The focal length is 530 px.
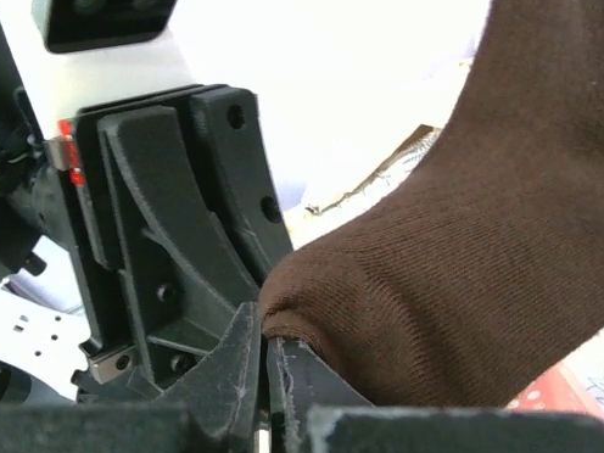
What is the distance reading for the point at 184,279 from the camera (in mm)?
173

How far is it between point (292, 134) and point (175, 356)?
55.4cm

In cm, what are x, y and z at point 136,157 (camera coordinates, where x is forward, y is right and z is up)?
(15.1, -4.8, 2.0)

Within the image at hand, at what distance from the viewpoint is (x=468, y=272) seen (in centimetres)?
13.7

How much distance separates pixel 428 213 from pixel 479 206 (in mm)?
13

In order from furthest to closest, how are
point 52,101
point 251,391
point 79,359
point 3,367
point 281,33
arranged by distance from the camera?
point 3,367 → point 281,33 → point 79,359 → point 52,101 → point 251,391

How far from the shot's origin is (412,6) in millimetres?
638

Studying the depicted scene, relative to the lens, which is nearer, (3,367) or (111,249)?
(111,249)

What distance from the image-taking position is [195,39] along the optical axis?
1.998ft

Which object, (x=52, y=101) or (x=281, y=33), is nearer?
(x=52, y=101)

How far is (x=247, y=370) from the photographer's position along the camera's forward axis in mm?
92

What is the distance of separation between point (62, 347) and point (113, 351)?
0.927 ft

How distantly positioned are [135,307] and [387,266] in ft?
0.288

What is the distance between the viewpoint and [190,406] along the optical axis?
0.076 m

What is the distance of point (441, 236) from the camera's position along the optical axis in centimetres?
13.9

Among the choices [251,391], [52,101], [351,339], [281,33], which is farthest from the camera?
[281,33]

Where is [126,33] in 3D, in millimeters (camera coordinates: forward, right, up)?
(167, -56, 61)

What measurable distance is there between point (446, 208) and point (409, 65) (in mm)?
583

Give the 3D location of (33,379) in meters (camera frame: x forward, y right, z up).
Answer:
(0.720, -0.386, -0.219)

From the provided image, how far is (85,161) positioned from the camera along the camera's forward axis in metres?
0.154

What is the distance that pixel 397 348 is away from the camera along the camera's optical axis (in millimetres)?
130

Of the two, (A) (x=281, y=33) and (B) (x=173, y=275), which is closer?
(B) (x=173, y=275)

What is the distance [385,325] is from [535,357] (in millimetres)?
42
